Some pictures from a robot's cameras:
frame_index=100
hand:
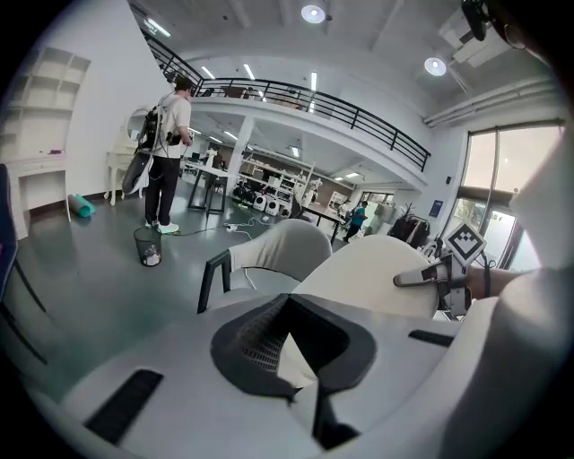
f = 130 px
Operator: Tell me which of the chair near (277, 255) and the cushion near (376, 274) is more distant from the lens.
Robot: The chair lies farther out.
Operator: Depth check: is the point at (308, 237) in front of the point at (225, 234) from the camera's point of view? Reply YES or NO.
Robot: YES
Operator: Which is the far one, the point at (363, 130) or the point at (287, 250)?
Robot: The point at (363, 130), it's more distant.
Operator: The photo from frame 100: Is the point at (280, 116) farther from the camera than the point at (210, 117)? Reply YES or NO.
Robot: NO
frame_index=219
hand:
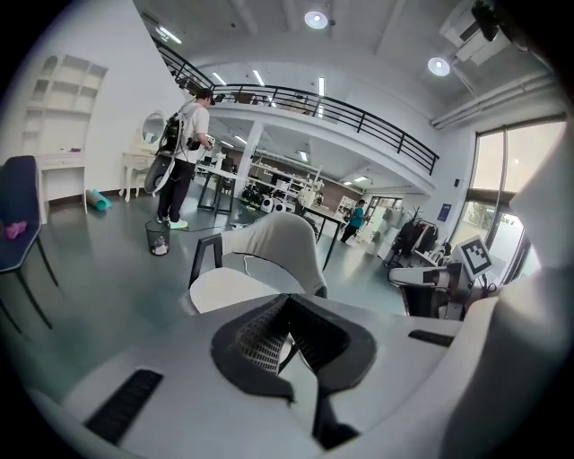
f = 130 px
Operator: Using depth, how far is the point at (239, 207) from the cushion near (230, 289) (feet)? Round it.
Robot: 10 ft or so.
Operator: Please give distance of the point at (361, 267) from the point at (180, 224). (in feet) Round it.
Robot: I'd say 11 ft.
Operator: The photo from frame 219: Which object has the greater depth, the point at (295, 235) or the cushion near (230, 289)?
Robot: Looks like the point at (295, 235).
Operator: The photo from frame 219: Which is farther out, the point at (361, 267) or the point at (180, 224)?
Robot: That would be the point at (361, 267).
